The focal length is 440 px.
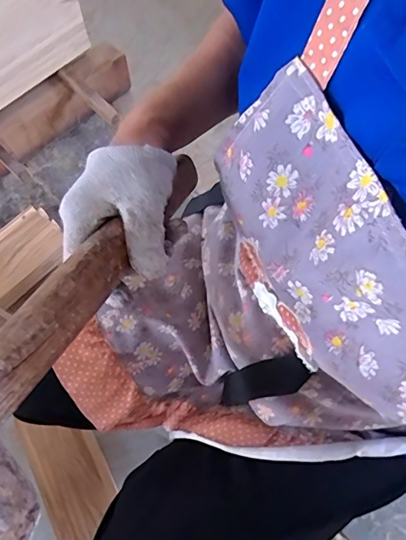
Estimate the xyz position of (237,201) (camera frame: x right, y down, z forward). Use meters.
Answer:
(0.022, -0.045, 0.293)

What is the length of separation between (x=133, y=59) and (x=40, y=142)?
0.342 m

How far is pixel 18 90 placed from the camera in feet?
2.928

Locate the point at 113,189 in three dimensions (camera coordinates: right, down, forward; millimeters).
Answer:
(-60, -54, 295)

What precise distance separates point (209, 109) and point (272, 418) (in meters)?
0.291

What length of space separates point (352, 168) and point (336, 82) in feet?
0.144

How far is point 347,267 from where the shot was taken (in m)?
0.230

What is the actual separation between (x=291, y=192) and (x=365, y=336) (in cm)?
9.1

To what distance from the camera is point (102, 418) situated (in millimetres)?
463

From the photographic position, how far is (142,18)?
1168mm

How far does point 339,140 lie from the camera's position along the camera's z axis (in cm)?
23.3

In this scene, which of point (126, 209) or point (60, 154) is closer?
point (126, 209)

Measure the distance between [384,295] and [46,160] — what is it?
92.9cm

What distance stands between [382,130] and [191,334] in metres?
0.304

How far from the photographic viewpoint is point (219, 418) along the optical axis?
45.1 centimetres

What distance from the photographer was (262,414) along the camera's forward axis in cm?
43.6

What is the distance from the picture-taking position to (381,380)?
0.239 m

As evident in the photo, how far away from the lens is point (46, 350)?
0.707ft

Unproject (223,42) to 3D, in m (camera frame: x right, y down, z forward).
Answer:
(0.017, -0.188, 0.371)

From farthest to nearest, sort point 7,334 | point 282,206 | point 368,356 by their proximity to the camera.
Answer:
point 282,206 → point 368,356 → point 7,334

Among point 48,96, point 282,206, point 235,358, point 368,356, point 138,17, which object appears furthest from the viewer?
point 138,17

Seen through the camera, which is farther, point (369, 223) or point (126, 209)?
point (126, 209)
